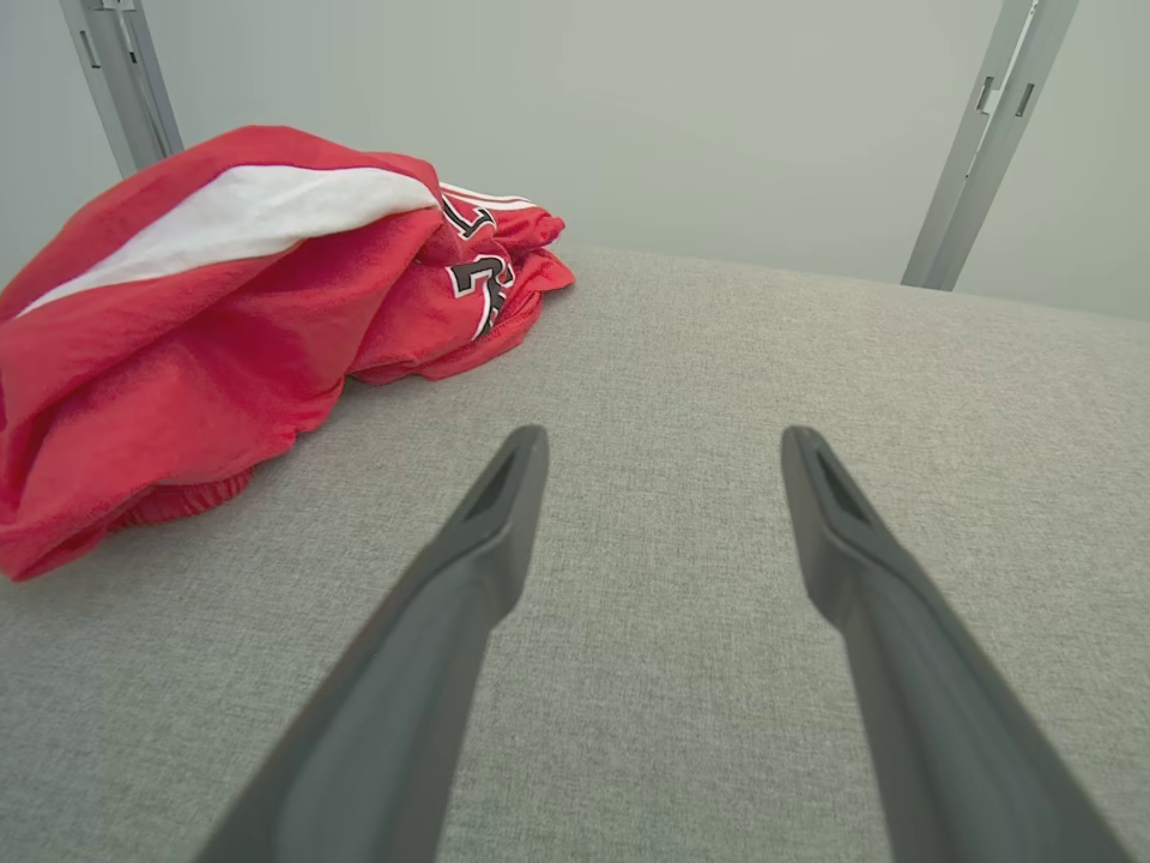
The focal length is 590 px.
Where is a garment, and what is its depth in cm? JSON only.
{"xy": [194, 335], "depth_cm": 21.5}
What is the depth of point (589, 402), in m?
0.301
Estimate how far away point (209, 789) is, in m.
0.165
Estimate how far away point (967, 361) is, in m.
0.369
